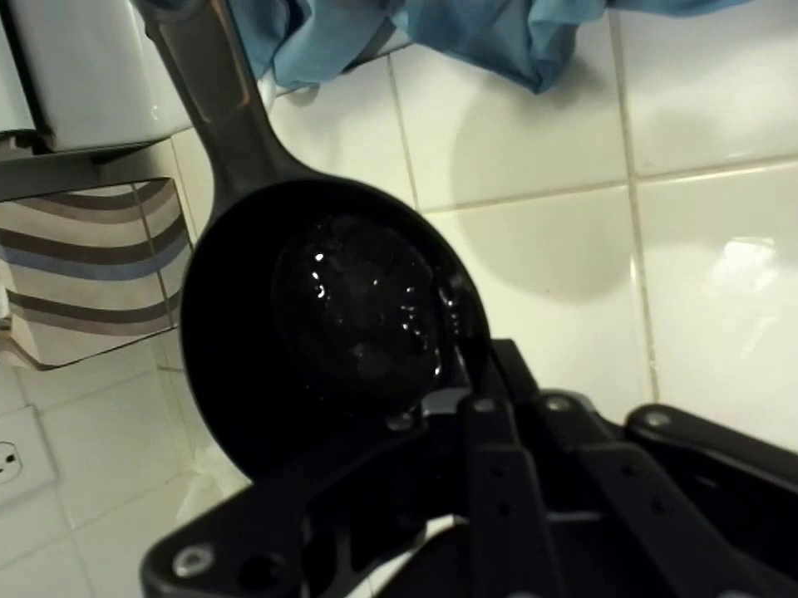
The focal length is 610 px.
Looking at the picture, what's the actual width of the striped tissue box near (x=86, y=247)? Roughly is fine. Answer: 128mm
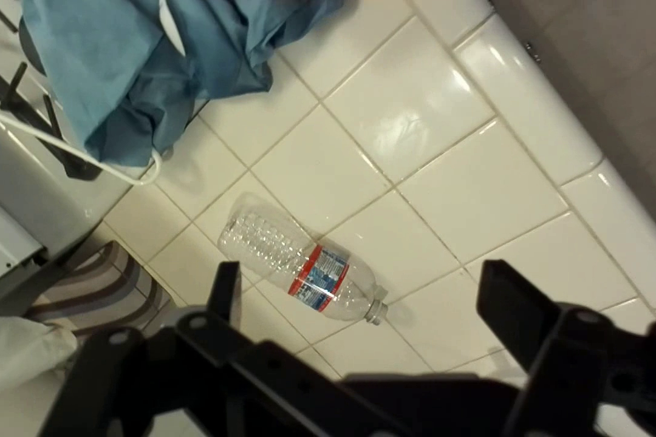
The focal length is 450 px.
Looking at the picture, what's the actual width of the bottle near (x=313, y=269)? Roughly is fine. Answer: 62mm
